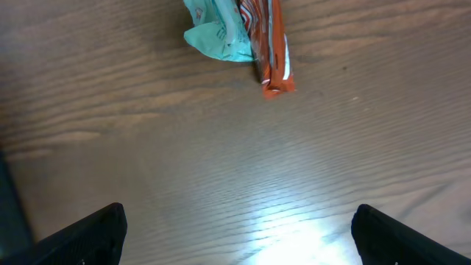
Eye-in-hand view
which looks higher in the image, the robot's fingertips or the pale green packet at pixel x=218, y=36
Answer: the pale green packet at pixel x=218, y=36
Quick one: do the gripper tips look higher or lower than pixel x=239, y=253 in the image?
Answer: higher
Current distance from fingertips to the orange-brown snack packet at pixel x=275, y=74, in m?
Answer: 0.173m
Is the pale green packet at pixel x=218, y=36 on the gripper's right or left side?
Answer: left
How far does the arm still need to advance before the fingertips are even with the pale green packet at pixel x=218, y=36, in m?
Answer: 0.171m
